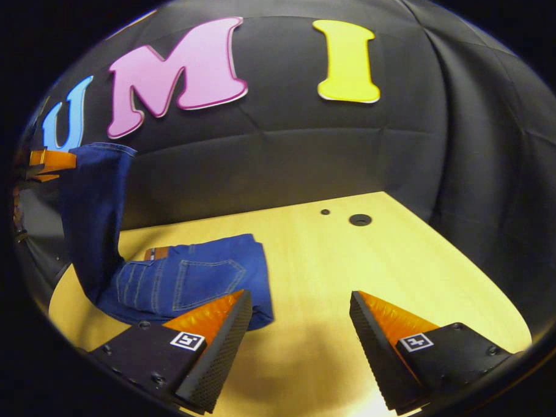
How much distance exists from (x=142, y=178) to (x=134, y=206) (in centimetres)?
13.8

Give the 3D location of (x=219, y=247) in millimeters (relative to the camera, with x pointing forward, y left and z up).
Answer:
(392, 124, -93)

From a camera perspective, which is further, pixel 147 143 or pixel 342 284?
pixel 147 143

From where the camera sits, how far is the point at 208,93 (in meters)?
0.345

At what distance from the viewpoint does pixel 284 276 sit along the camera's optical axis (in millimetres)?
317

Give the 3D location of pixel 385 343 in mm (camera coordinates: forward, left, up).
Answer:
(62, -50, -75)

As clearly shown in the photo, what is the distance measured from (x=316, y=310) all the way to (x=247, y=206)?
401mm

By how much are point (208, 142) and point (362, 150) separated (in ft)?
1.281

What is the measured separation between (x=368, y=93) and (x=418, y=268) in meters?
0.458

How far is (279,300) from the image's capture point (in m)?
0.266

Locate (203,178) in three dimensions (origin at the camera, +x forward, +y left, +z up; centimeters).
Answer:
(48.9, 20.0, 9.1)

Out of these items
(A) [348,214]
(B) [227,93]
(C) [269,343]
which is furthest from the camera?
(A) [348,214]

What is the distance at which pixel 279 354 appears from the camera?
0.178 metres

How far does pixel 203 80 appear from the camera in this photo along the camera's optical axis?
32.2 centimetres

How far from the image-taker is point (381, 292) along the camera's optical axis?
9.20 inches

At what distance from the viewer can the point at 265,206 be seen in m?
0.573

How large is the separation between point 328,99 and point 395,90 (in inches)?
7.88

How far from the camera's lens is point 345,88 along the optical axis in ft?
1.189

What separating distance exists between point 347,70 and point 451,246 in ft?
1.637

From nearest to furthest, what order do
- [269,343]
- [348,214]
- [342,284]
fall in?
1. [269,343]
2. [342,284]
3. [348,214]

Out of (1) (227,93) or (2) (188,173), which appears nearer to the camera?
(1) (227,93)

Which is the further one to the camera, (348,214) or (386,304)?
(348,214)

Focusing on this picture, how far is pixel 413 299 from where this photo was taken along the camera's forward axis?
0.200 meters
